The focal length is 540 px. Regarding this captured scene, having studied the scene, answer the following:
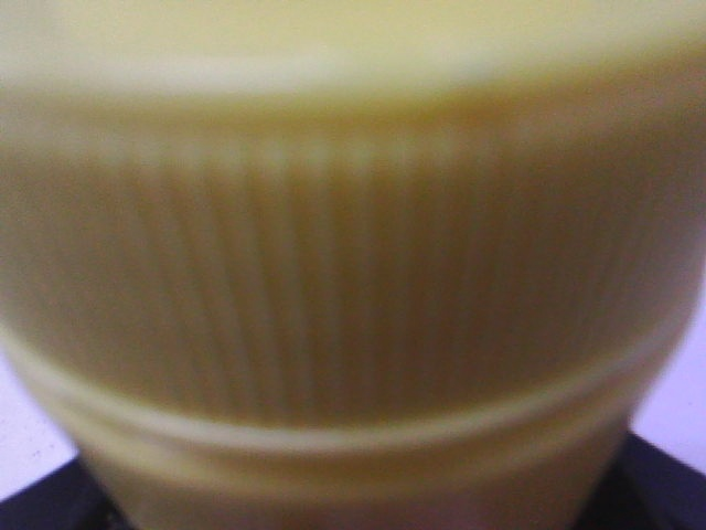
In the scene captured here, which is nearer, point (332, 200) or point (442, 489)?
point (442, 489)

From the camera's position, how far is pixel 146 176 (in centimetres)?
19.5

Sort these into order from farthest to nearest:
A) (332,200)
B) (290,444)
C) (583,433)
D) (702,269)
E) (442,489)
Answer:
(702,269), (332,200), (290,444), (442,489), (583,433)

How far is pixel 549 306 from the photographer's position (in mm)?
181

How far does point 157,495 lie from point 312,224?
0.362 feet

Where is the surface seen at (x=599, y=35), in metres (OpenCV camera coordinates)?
(0.103, -0.089, 0.226)

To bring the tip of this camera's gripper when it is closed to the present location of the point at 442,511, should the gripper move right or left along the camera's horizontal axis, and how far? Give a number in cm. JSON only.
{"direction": "right", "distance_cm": 1.9}

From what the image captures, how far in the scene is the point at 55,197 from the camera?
0.197 m

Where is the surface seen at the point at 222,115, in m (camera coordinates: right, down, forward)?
(-0.050, -0.053, 0.213)

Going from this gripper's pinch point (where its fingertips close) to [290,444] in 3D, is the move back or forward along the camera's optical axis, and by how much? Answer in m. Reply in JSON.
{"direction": "forward", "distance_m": 0.044}

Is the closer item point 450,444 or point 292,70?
point 450,444

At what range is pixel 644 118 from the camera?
0.198 meters

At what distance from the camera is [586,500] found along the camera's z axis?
0.247 ft

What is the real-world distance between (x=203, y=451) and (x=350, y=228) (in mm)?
97

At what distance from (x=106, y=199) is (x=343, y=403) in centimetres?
10.9

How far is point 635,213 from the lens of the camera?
0.620 ft

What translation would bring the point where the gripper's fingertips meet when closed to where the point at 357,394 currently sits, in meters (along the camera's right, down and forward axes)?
(0.000, 0.013, 0.054)

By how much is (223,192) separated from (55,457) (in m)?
0.103

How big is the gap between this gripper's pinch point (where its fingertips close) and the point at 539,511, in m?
0.040

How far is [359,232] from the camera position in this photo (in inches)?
7.05

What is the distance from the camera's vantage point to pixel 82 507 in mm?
66

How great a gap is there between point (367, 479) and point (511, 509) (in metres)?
0.057

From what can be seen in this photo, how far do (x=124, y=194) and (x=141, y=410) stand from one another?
74 millimetres

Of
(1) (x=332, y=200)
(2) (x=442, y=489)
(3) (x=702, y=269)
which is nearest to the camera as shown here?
(2) (x=442, y=489)

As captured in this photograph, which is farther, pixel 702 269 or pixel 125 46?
pixel 125 46

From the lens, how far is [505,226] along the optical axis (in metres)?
0.180

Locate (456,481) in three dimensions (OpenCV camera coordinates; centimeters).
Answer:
(2.8, 6.1, 14.6)
